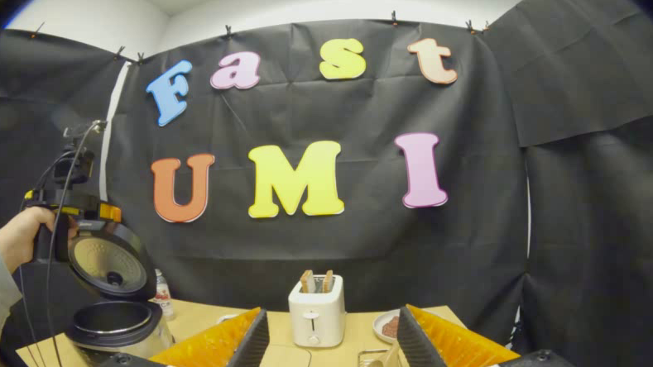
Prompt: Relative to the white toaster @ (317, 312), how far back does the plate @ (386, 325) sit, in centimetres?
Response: 8.3cm

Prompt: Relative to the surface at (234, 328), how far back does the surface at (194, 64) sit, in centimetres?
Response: 97.3cm

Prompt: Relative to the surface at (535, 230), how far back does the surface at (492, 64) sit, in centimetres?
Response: 21.1cm

